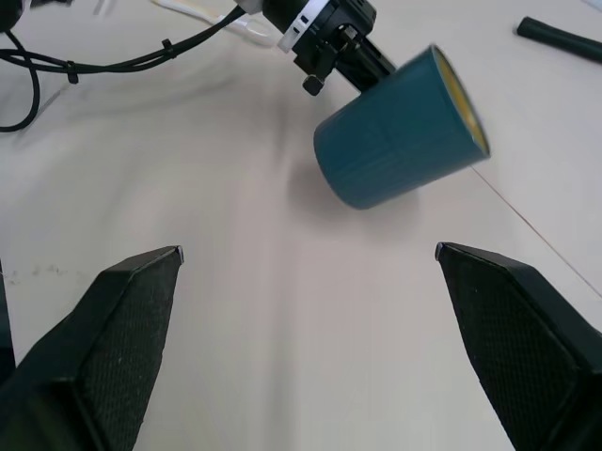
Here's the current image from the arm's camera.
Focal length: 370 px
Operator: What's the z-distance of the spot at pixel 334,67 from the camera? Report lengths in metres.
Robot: around 0.260m
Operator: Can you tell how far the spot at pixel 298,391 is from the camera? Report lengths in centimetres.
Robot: around 22.6cm
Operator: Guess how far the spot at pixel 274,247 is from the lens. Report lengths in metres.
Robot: around 0.281m
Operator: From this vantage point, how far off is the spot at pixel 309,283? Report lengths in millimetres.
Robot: around 268mm
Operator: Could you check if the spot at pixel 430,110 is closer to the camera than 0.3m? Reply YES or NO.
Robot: YES
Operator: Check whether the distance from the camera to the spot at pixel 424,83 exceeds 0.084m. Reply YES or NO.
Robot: YES
